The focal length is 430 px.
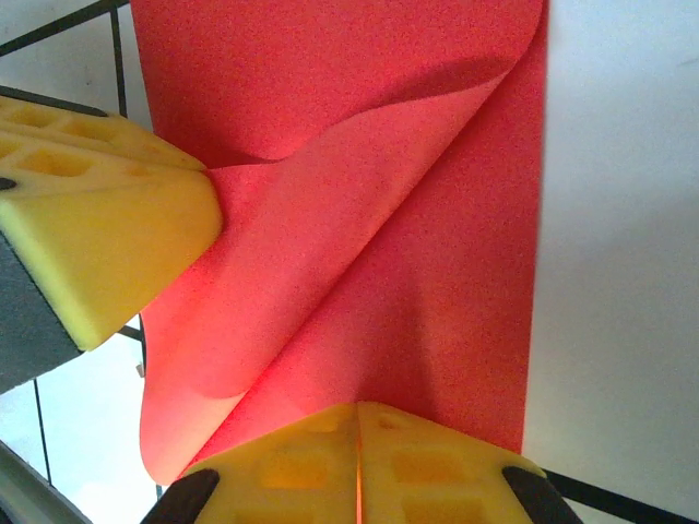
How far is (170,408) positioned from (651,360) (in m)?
0.11

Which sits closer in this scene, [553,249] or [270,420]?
[553,249]

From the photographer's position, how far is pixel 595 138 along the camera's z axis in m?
0.06

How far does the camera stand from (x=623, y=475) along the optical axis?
0.218 ft

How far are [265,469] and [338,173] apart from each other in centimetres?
5.2

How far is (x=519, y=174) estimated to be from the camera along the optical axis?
68 millimetres

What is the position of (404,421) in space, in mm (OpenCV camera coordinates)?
(10, 29, 79)

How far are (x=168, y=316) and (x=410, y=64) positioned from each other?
0.09 m

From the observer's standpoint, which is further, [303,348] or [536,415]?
[303,348]

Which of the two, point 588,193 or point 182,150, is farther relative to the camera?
point 182,150

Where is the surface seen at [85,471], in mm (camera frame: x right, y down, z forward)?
(-116, 90, 188)

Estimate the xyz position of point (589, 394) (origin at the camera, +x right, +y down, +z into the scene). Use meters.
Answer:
(0.038, 0.020, 0.067)

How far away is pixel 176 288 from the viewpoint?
0.11 m

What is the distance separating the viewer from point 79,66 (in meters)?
0.14

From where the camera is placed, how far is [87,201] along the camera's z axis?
0.07 metres

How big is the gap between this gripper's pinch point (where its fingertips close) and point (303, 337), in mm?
23

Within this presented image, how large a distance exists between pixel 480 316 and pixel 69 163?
0.274 ft

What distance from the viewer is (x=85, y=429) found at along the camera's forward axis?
0.18m

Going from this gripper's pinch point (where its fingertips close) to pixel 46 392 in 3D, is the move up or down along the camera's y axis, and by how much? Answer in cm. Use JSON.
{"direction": "down", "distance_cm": 2.4}

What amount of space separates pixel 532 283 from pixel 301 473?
0.159 ft

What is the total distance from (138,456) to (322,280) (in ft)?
0.40

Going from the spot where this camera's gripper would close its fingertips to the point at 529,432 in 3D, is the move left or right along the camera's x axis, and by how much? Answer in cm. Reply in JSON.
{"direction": "right", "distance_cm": 2.9}

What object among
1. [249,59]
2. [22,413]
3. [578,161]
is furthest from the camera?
[22,413]

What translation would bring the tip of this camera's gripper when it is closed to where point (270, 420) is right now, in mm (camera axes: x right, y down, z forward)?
(-22, 4, 14)

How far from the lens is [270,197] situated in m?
0.09

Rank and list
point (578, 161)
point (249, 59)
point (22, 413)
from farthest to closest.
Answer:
point (22, 413), point (249, 59), point (578, 161)

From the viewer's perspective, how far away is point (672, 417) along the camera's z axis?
62 millimetres
